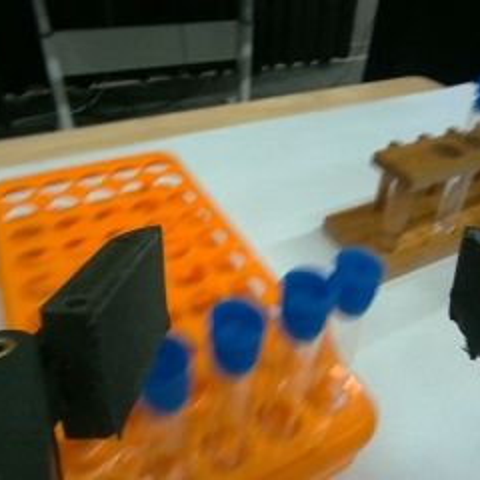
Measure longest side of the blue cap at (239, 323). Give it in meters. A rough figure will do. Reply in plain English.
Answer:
The longest measurement of the blue cap at (239, 323) is around 0.02 m.
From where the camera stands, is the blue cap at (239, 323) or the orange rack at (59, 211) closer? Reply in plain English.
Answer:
For the blue cap at (239, 323) versus the orange rack at (59, 211), closer to the camera is the blue cap.
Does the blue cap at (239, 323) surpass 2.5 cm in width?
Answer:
No
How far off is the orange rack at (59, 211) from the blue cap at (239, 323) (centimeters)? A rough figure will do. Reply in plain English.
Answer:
A string stretched from the blue cap at (239, 323) to the orange rack at (59, 211) would measure 19 cm.
